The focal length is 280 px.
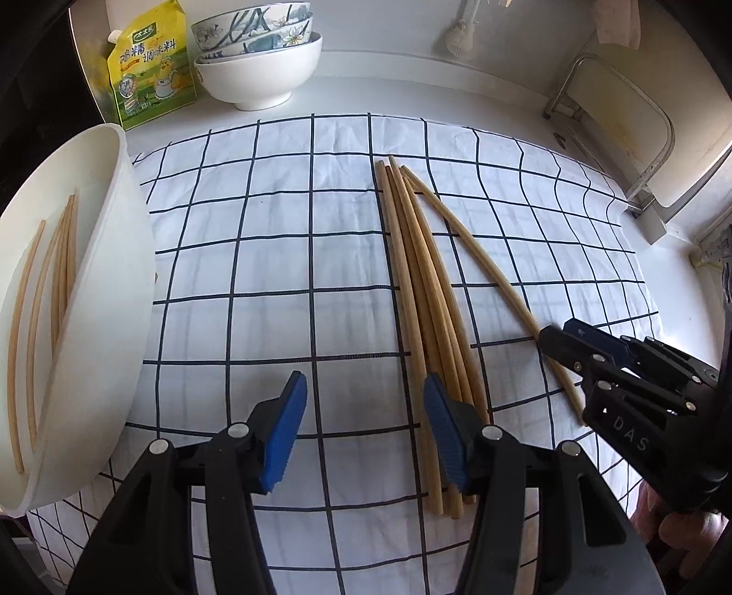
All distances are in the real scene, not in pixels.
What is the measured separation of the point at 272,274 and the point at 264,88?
0.634 feet

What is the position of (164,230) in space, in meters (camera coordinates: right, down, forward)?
(-0.146, -0.056, 0.160)

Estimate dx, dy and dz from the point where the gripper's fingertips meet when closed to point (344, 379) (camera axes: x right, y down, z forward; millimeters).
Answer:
(-10, 2, 6)

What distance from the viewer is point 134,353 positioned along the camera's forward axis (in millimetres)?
106

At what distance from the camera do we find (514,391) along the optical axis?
14.4cm

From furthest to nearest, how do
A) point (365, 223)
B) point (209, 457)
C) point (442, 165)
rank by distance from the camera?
point (442, 165) → point (365, 223) → point (209, 457)

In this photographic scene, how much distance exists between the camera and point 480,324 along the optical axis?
6.21 inches

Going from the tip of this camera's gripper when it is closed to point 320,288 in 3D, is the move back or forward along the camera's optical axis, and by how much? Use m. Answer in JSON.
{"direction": "forward", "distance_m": 0.024}

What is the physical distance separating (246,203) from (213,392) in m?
0.125

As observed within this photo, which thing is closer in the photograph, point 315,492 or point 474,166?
point 315,492

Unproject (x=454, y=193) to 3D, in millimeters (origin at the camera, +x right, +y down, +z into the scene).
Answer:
(69, -88, 197)

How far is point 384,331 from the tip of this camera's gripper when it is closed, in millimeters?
30

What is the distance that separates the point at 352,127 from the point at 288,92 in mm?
126

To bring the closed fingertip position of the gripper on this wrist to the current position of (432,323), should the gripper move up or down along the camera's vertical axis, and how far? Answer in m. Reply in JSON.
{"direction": "up", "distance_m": 0.026}

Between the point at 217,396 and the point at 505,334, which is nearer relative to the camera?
the point at 217,396

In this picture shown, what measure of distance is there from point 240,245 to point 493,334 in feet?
0.541

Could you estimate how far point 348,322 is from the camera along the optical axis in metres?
0.149

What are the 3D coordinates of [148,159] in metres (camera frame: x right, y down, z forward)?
(-0.204, -0.139, 0.176)

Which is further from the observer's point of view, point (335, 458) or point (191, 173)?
point (191, 173)

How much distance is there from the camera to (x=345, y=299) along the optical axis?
154 mm

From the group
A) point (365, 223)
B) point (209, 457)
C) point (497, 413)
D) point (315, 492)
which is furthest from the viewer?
point (365, 223)

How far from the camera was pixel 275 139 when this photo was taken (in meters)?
0.189

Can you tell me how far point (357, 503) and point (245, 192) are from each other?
0.677ft

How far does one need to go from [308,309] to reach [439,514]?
132 mm

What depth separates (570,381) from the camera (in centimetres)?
14.6

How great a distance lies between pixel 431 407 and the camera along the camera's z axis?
10.3 centimetres

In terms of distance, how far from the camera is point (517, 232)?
0.628ft
